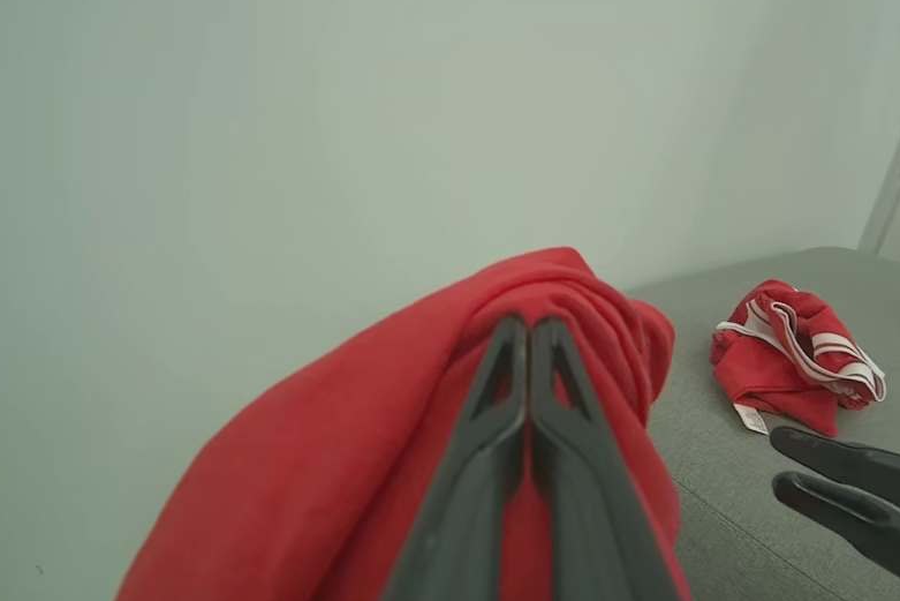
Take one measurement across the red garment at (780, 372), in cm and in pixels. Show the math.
True span ≈ 11.4 cm
Opposite edges: (741, 405), (842, 324)
Span in pixels = √((842 − 741)² + (405 − 324)²) = 129 px
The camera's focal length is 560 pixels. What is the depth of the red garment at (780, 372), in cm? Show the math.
Distance from the camera = focal length × true span ÷ span in pixels = 560 × 11.4 ÷ 129 = 49.5 cm
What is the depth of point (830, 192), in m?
1.290
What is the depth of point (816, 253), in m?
1.095
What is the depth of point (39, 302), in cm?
39.1
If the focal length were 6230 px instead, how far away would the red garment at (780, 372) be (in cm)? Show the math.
Distance from the camera = focal length × true span ÷ span in pixels = 6230 × 11.4 ÷ 129 = 550.6 cm
